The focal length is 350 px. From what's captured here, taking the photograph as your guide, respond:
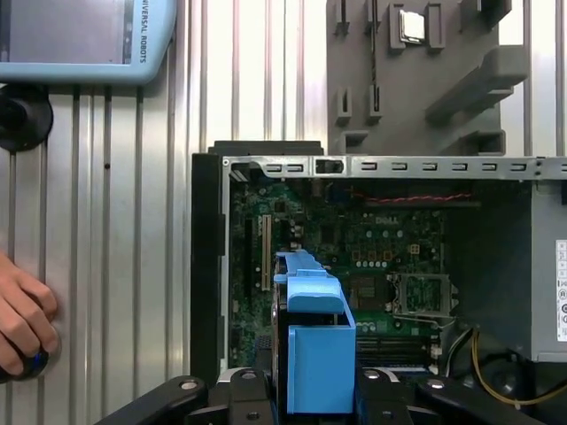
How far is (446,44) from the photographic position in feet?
1.38

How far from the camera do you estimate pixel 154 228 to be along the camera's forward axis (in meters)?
0.43

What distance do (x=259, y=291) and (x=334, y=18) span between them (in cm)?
34.0

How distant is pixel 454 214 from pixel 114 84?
1.383 ft

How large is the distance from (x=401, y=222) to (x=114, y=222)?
348mm

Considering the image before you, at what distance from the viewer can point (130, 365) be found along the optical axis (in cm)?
43.0

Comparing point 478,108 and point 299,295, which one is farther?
point 478,108

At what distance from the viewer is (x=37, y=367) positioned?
0.40m

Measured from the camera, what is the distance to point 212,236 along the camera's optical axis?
25.5 cm

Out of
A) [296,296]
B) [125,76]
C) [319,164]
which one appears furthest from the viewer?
[125,76]

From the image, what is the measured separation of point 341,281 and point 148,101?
323 millimetres

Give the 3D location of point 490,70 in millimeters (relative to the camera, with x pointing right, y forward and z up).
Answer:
(171, 284, 120)

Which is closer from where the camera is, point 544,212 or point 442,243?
point 544,212

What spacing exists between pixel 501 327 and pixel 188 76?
0.43 metres

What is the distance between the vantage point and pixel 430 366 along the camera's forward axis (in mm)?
390

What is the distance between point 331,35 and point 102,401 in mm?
531

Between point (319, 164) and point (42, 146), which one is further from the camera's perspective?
point (42, 146)

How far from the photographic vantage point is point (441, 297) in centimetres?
39.0

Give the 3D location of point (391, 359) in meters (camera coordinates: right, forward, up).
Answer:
(0.124, 0.396, -0.162)

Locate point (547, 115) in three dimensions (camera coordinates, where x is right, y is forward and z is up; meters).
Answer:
(0.328, 0.427, 0.124)

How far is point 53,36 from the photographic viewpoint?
408 millimetres

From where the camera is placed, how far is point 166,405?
9.5 cm

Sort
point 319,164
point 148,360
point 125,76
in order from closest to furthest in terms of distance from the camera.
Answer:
point 319,164
point 125,76
point 148,360
